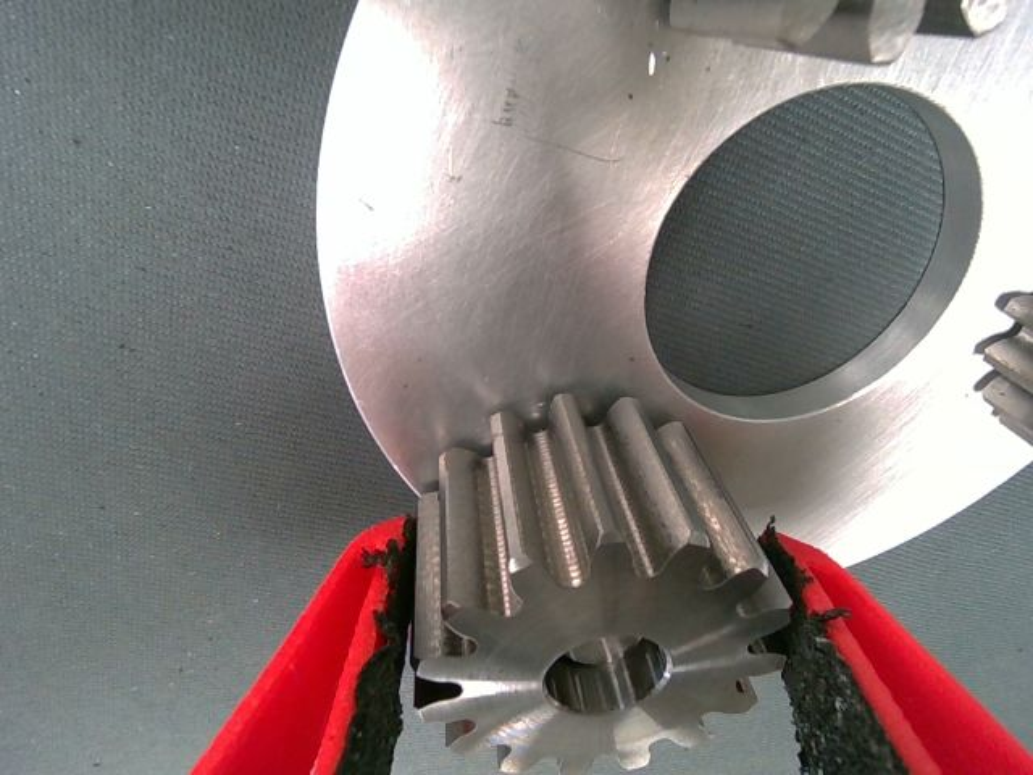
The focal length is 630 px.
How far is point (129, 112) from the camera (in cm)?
7.6
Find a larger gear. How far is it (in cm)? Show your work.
Pixel: (589, 599)
Edge pixels: (417, 584), (783, 584)
Apparent span = 783 - 417 = 366 px
Actual span: about 4.6 cm
Depth = focal length * actual span / apparent span = 630 * 4.6 / 366 = 7.9 cm
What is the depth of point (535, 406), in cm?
9.4
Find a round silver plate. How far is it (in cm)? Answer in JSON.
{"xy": [485, 242], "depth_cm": 8.1}
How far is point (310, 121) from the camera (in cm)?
7.9
